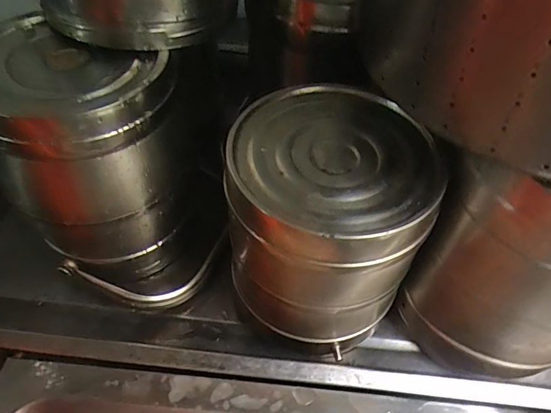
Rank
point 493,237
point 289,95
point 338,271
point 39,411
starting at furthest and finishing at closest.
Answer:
point 39,411
point 289,95
point 493,237
point 338,271

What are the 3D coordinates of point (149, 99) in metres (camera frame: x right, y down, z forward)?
(-0.078, -0.066, 0.259)

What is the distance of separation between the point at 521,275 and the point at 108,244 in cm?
28.7

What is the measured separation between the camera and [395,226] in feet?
0.689

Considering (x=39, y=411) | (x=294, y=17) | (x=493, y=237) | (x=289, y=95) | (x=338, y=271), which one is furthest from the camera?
(x=39, y=411)

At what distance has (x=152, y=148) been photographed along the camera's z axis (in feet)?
0.910

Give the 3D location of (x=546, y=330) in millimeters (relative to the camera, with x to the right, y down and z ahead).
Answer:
(173, 79, 266)

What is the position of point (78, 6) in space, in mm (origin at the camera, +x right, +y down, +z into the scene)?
(-137, -140, 290)

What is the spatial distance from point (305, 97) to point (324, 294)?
131 mm

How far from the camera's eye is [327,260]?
0.220 meters

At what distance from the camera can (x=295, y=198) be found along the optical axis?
22.9 cm

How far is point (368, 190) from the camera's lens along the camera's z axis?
23.3cm

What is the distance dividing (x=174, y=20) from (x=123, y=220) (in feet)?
0.463

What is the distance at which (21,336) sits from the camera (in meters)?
0.292

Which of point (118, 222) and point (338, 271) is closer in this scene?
point (338, 271)

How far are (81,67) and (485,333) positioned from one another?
341 mm

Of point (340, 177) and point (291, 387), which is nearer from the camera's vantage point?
point (340, 177)

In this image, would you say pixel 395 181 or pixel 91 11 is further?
pixel 91 11

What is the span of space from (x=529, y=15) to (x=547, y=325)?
18.9 cm

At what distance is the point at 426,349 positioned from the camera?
1.144 feet

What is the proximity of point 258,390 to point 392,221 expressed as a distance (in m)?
0.298

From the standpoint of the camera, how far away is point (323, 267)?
228 millimetres

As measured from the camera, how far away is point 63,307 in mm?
361
